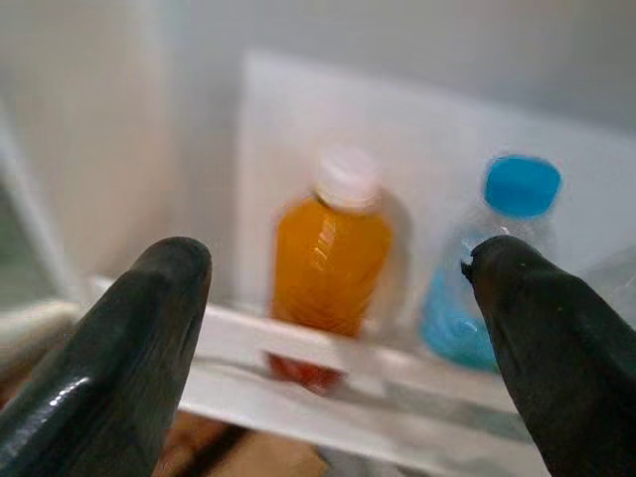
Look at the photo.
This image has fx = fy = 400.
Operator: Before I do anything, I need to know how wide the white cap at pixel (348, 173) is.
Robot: About 32 mm
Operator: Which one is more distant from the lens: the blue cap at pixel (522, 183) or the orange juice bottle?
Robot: The orange juice bottle
